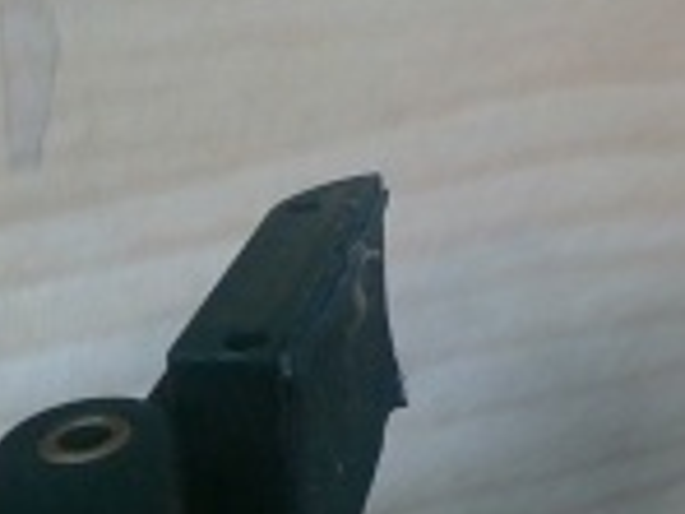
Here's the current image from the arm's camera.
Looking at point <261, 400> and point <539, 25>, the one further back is point <539, 25>.
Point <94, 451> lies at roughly 0.074 meters from the camera.
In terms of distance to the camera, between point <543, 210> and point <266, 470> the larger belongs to point <543, 210>.
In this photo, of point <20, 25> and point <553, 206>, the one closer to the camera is point <553, 206>.
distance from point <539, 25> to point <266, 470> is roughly 0.109 meters
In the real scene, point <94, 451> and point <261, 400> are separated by 0.012 meters, point to point.
